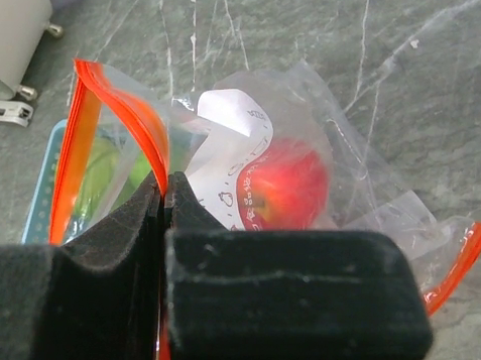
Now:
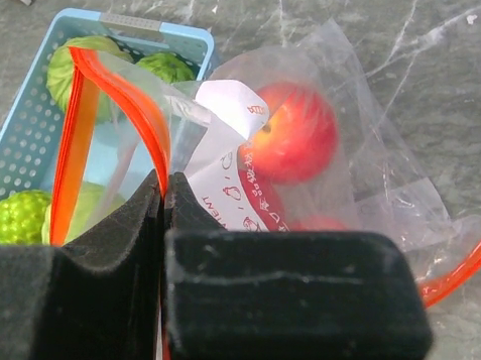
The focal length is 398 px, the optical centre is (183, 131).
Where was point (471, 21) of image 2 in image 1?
[415, 45]
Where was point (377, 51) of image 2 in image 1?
[344, 90]
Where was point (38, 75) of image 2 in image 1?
[46, 185]
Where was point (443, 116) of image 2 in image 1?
[420, 132]
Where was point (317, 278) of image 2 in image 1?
on the gripper
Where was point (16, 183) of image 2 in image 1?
hidden
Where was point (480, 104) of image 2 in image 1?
[449, 113]
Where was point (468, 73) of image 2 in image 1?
[428, 88]
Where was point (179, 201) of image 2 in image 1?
on the gripper
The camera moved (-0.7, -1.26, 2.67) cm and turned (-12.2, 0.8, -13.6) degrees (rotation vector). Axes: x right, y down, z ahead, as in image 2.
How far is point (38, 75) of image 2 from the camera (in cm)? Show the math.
Match in image 1: (46, 185)
Lens distortion: small
Corrected for the turn = (46, 185) rotated by (12.2, -0.8, 13.6) degrees = (41, 66)
Disparity in y = 66 − 75 = -9 px, too small to triangulate
Depth by eye ≈ 45.0 cm
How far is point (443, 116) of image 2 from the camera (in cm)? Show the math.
Match in image 1: (420, 132)
Lens distortion: small
Corrected for the turn = (420, 132) rotated by (12.2, -0.8, 13.6) degrees = (417, 103)
Disparity in x = 417 − 443 = -26 px
Pixels from centre = 417 − 183 = 234 px
Depth = (focal length × move right − pixels from centre × move ahead) / disparity = (398 × (-0.7) − 234 × 2.67) / (-26) = (-278.6 − 624.78) / (-26) = -903.38 / (-26) = 34.7 cm
